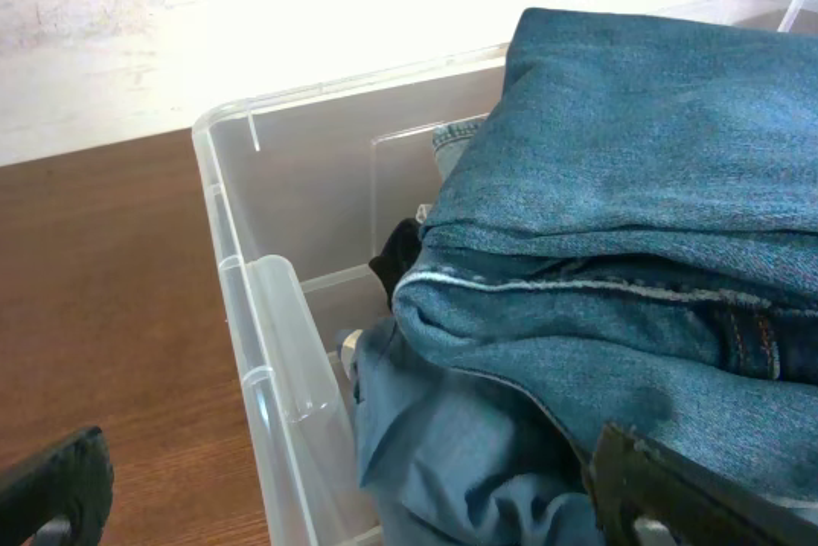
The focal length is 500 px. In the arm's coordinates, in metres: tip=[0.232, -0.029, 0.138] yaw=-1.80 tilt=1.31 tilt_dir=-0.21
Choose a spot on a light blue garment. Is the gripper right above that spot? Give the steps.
Light blue garment: at (619, 287)
Where the gripper would land: below the picture
Offset right in the picture ≈ 0.085 m
Offset up in the picture ≈ 0.070 m
Picture right, in the arm's axes = (cos(yaw), sin(yaw)) = (cos(-1.80), sin(-1.80)) = (-0.227, -0.974)
Picture up, in the arm's axes = (-sin(yaw), cos(yaw)) = (0.974, -0.227)
Move = offset right * picture right + offset up * picture up = 0.085 * (-0.227, -0.974) + 0.070 * (0.974, -0.227) = (0.049, -0.099) m
New position = tip + move = (0.232, -0.029) + (0.049, -0.099) = (0.281, -0.128) m
Distance to move = sqrt(0.049^2 + (-0.099)^2) = 0.110 m
Lined up (within 0.02 m)? 0.110 >= 0.02, so no
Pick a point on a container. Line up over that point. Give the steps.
Container: at (317, 160)
Where the gripper would land: below the picture
Offset right in the picture ≈ -0.028 m
Offset up in the picture ≈ 0.220 m
Picture right, in the arm's axes = (cos(yaw), sin(yaw)) = (cos(-1.80), sin(-1.80)) = (-0.227, -0.974)
Picture up, in the arm's axes = (-sin(yaw), cos(yaw)) = (0.974, -0.227)
Move = offset right * picture right + offset up * picture up = -0.028 * (-0.227, -0.974) + 0.220 * (0.974, -0.227) = (0.221, -0.023) m
New position = tip + move = (0.232, -0.029) + (0.221, -0.023) = (0.453, -0.052) m
Distance to move = sqrt(0.221^2 + (-0.023)^2) = 0.222 m
Lined up before the move (within 0.02 m)? 0.222 >= 0.02, so no
